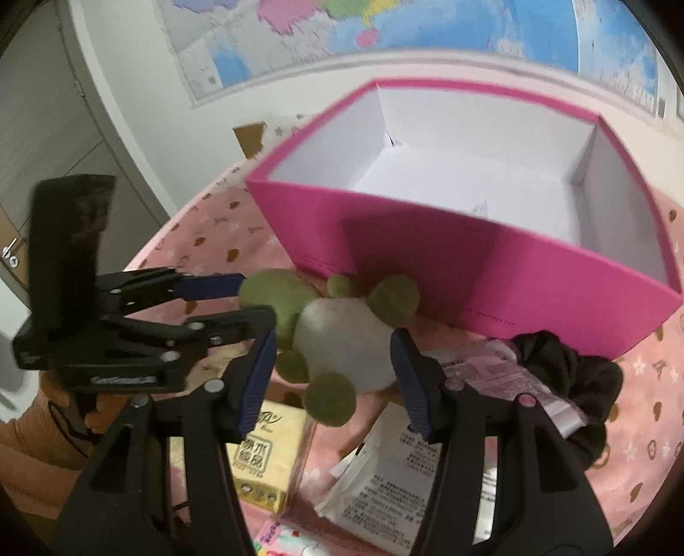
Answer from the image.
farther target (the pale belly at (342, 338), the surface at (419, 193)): the surface at (419, 193)
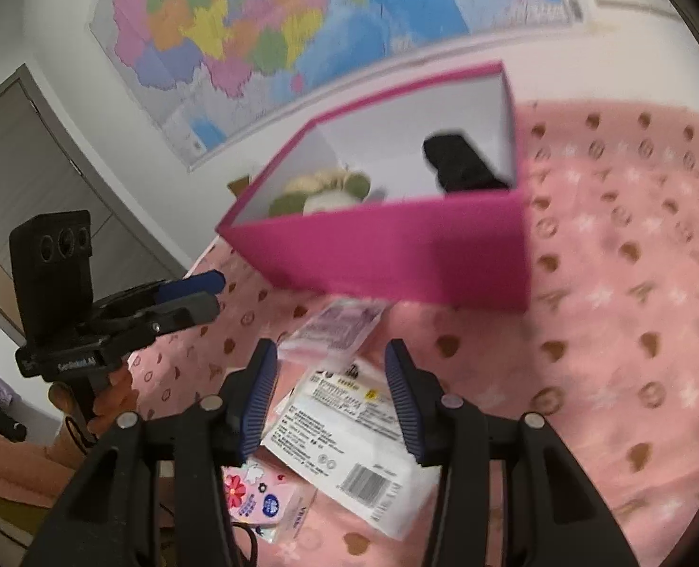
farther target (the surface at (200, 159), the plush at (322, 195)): the surface at (200, 159)
